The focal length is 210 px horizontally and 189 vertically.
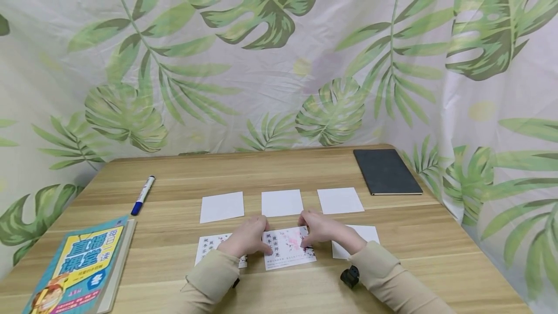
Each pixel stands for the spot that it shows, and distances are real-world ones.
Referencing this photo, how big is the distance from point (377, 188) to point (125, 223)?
652 millimetres

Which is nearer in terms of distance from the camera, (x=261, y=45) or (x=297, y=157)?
(x=261, y=45)

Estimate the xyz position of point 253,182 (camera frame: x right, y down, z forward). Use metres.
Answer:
(-0.106, 0.084, 0.627)

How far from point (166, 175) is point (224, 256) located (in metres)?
0.425

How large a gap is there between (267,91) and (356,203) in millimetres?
436

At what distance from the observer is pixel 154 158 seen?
73.6 centimetres

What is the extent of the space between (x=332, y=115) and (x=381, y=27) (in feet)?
0.928

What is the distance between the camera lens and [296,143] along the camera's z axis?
749 mm

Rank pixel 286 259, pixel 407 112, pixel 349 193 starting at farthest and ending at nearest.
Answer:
pixel 407 112
pixel 349 193
pixel 286 259

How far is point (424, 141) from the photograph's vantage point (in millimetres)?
655

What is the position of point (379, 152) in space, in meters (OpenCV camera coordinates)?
(0.318, -0.018, 0.746)

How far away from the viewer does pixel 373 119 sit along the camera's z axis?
28.07 inches

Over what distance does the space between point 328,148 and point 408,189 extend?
29.6 centimetres

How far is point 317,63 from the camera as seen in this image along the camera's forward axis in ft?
1.909

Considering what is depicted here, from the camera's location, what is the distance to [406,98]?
0.653 m

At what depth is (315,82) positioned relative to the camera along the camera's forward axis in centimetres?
62.0

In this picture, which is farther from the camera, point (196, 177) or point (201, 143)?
point (201, 143)

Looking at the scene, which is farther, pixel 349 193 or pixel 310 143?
pixel 310 143

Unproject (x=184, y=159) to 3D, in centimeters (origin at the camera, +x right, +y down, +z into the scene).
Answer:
(-35.6, 0.7, 72.1)

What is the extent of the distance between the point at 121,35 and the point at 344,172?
690mm

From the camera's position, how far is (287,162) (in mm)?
702

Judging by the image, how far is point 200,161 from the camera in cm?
70.8

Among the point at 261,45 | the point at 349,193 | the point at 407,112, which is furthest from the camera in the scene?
the point at 407,112
